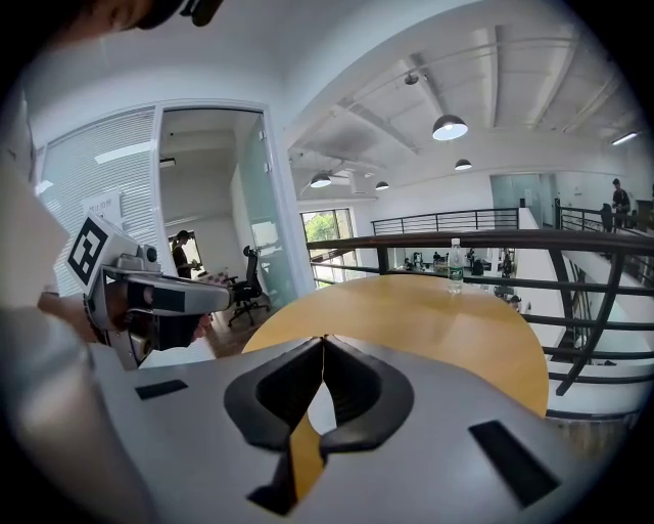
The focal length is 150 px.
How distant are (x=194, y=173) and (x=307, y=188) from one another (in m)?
3.077

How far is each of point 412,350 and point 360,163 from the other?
5.723m

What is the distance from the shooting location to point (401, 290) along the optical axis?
0.688 meters

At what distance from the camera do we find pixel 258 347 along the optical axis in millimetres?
483

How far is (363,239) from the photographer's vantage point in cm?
105.2

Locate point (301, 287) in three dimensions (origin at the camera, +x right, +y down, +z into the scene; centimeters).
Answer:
(-23.6, 28.1, 142.7)

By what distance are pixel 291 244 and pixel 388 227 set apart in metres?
5.994

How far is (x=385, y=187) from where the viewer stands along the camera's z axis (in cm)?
535.3

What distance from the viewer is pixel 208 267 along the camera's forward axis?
3.216 m

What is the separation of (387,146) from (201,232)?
5.917 meters

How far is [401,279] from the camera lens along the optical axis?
798 millimetres

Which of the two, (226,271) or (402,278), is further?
(226,271)

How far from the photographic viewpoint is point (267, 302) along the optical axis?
243.6 centimetres

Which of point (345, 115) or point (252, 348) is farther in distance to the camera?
point (345, 115)

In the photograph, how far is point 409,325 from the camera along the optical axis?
44.2cm

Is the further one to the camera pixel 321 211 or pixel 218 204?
pixel 321 211

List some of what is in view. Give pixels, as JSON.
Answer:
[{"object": "black railing", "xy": [572, 237]}]

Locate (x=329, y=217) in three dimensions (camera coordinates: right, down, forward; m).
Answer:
(0.098, -1.510, 5.741)
